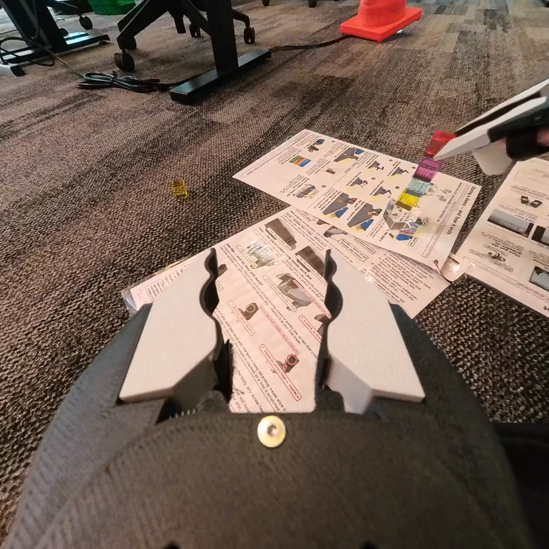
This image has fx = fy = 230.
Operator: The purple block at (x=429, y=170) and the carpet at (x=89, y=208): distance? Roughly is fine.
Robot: 60cm
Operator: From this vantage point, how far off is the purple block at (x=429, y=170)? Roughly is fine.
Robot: 32cm
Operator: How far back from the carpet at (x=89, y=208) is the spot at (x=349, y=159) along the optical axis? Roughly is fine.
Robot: 8cm
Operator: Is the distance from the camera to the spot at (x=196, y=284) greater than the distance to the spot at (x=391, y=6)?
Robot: No
